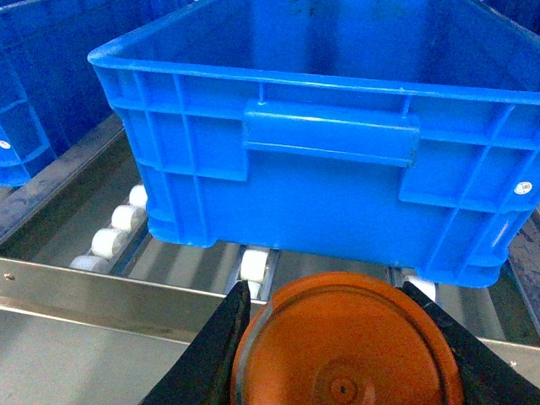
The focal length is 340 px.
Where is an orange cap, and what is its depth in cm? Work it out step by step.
Pixel: (338, 337)
Edge pixels: (242, 338), (444, 338)
Span in the image = 444 - 242 = 202 px
Real span: about 4.1 cm
Distance from the camera = focal length * real span / span in the image = 340 * 4.1 / 202 = 6.9 cm
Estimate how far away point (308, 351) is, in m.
0.067
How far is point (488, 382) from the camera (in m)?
0.062
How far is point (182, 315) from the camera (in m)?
0.276
